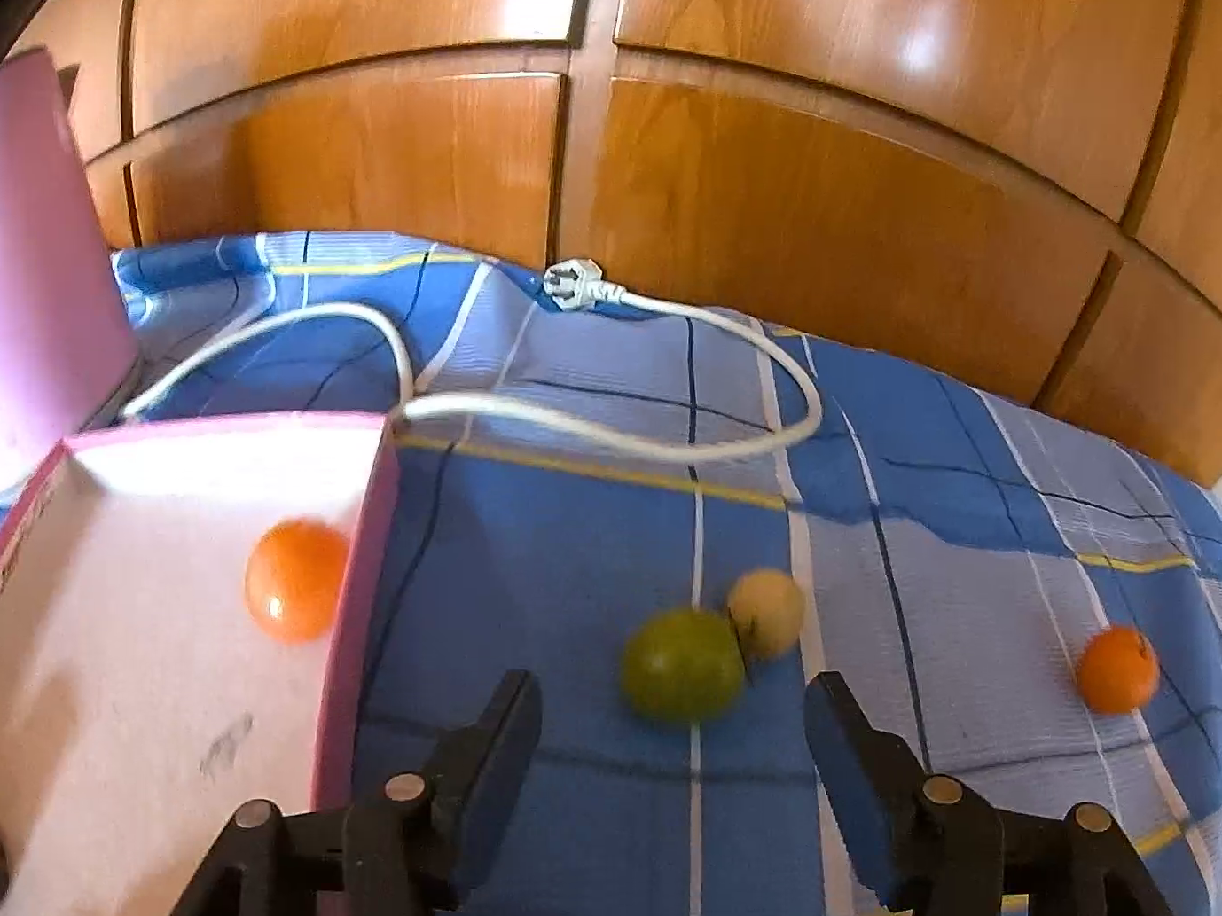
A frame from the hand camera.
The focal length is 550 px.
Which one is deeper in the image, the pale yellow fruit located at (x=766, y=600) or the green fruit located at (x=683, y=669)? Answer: pale yellow fruit
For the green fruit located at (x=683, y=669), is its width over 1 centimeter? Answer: Yes
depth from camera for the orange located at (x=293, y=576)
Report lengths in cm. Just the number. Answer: 12.1
